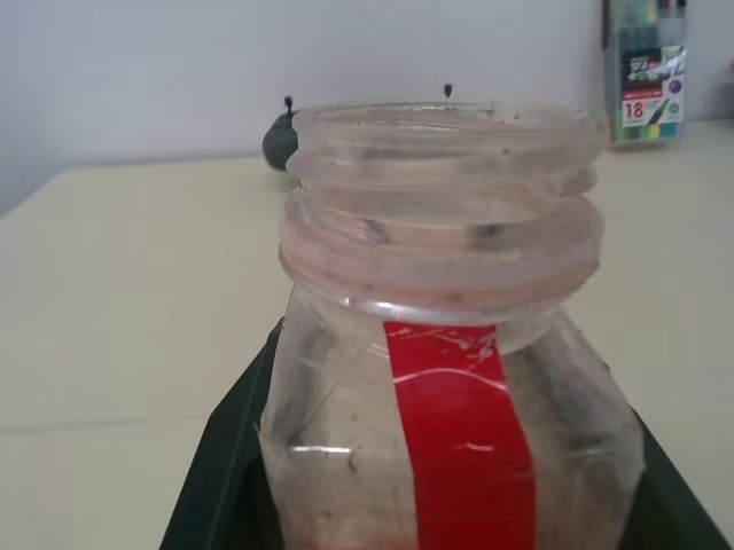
Q: distance camera the point at 108,435
(in mm)
A: 210
Q: is the point at 613,21 behind the point at 139,431 depth-wise
(Y/N)
A: Y
Q: Identify whichever of the point at 639,134 and the point at 653,479 lies farther from the camera.
A: point at 639,134
Q: please estimate depth for the point at 241,450
(in mm)
A: 64
